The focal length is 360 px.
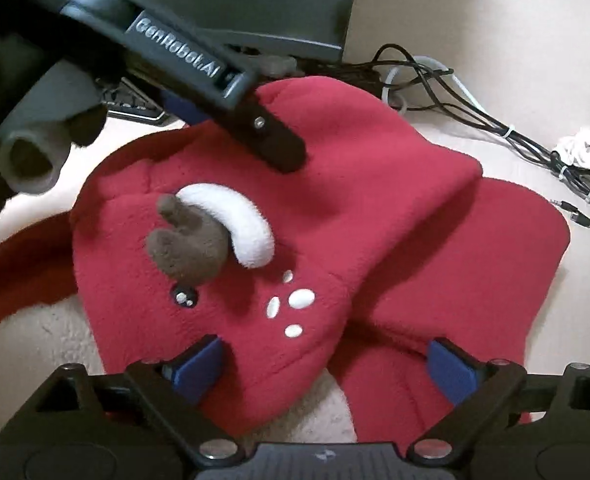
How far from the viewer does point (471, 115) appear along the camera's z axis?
439 millimetres

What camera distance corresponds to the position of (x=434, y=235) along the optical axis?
7.06 inches

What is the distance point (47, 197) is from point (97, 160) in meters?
0.07

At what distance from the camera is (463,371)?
96 mm

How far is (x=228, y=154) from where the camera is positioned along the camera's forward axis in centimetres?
17.2

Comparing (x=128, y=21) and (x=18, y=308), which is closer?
(x=128, y=21)

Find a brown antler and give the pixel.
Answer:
(189, 238)

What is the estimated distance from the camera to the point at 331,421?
149 mm

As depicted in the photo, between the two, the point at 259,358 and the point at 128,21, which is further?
the point at 259,358

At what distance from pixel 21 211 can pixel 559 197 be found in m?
0.55

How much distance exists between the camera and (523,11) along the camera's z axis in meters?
0.34

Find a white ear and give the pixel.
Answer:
(237, 218)

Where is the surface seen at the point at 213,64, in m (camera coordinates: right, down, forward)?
(-0.030, -0.064, 0.122)

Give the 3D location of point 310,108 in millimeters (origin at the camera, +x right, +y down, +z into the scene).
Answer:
(8, -69, 184)

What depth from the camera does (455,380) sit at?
0.331ft

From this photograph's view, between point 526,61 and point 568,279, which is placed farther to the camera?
point 526,61

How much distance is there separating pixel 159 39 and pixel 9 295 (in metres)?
0.19

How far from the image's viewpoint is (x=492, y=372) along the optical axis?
3.41 inches
